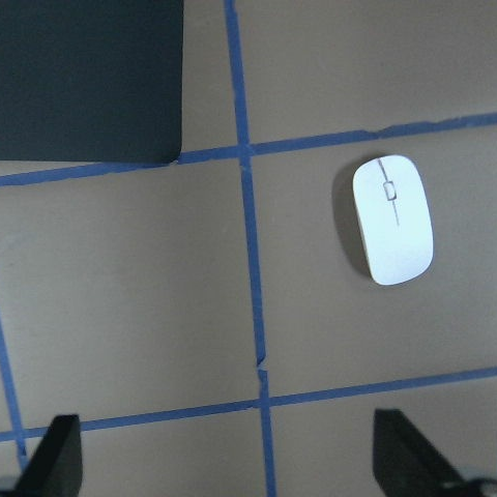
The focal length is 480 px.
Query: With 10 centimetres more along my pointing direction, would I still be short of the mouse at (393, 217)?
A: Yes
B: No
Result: A
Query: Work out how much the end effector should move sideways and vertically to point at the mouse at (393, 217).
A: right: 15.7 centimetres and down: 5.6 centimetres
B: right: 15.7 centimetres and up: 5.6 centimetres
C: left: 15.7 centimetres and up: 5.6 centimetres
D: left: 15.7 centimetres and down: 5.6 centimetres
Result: B
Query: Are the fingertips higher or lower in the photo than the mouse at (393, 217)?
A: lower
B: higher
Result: A
